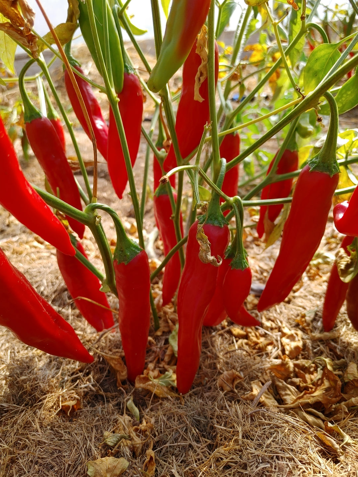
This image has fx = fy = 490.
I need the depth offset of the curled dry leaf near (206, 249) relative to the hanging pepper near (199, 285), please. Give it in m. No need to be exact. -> about -0.05 metres
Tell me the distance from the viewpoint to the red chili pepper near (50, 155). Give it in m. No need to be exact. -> about 0.43 metres
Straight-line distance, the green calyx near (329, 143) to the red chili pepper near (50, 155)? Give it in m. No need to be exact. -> about 0.23 metres
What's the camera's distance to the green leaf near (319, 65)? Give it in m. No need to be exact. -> about 0.39 metres
